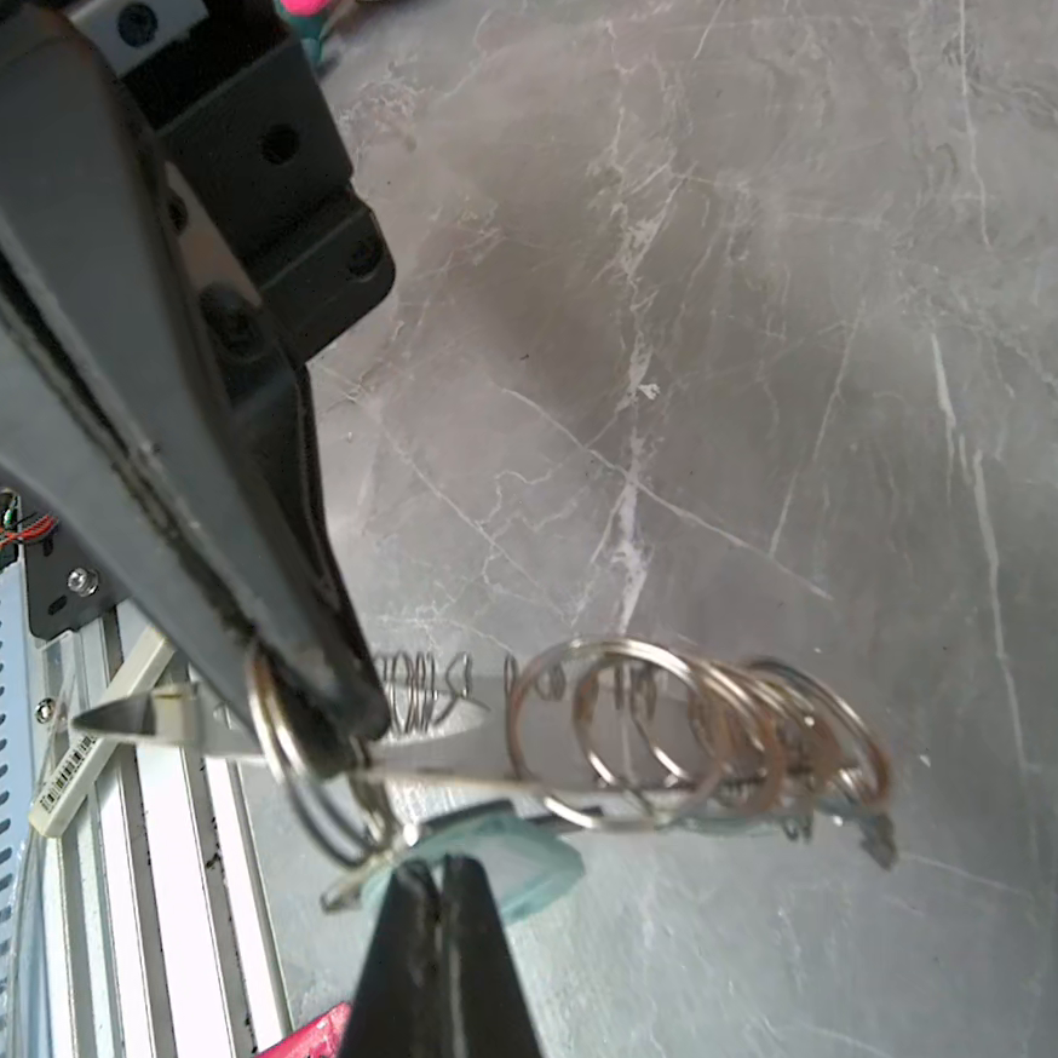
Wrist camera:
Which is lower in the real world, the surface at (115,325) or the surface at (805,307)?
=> the surface at (805,307)
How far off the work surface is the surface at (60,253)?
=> approx. 8.5 inches
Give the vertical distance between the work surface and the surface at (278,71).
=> approx. 7.7 inches
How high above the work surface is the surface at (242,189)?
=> approx. 7.3 inches
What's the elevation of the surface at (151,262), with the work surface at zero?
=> approx. 8.3 inches
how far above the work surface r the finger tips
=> approx. 6.4 inches
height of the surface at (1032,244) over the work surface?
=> approx. 0.0 inches
